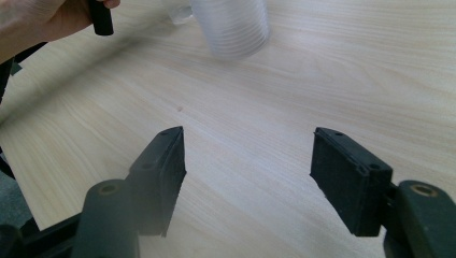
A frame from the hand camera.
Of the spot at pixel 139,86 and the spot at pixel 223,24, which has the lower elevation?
spot at pixel 139,86
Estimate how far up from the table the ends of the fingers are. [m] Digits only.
0.056
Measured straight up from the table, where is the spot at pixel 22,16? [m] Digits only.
0.090
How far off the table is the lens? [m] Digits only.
0.149
